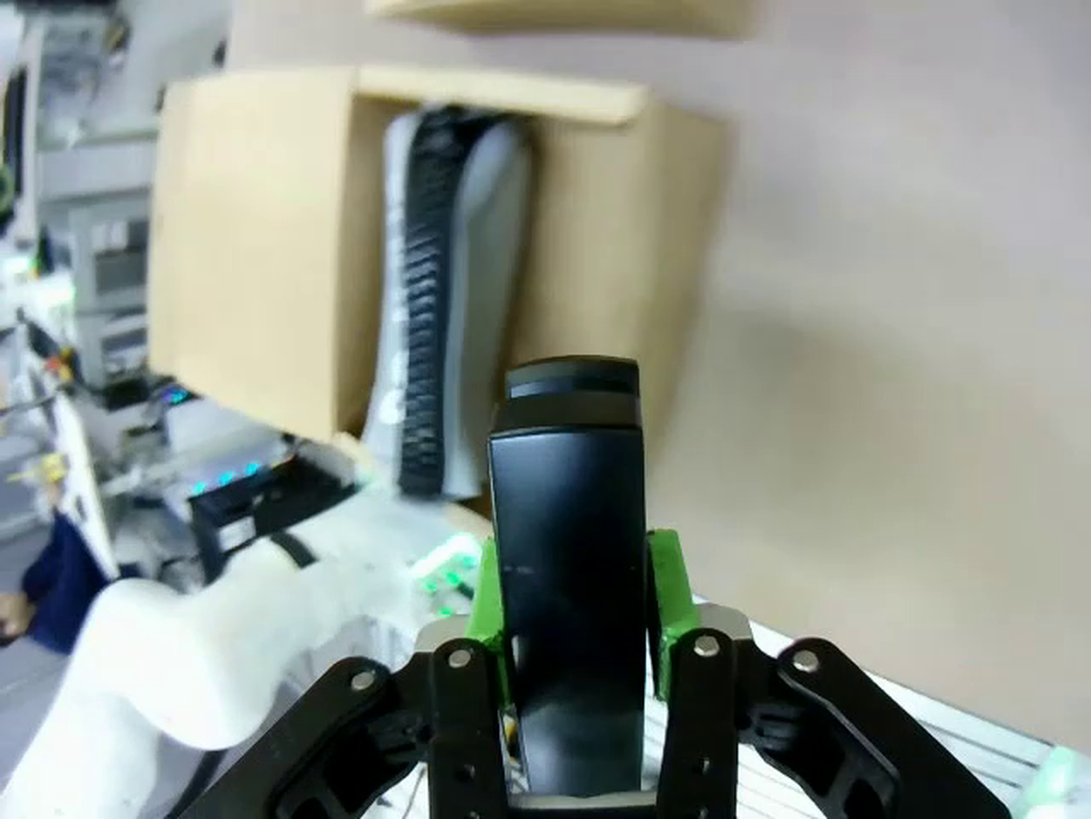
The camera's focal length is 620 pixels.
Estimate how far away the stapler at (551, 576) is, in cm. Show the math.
Physical size ≈ 2.7 cm
Endpoints: (500, 578), (645, 573)
Apparent size = √((645 − 500)² + (578 − 573)²) = 145 px
Depth = focal length × physical size / apparent size = 620 × 2.7 / 145 = 11.5 cm
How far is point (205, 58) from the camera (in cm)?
210.2
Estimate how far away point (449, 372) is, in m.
0.289
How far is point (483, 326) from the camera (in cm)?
30.5
